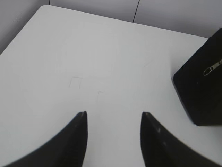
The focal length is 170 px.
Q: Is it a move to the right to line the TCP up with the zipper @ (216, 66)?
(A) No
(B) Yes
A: B
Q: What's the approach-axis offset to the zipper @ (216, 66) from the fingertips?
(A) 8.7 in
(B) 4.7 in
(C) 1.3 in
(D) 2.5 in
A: A
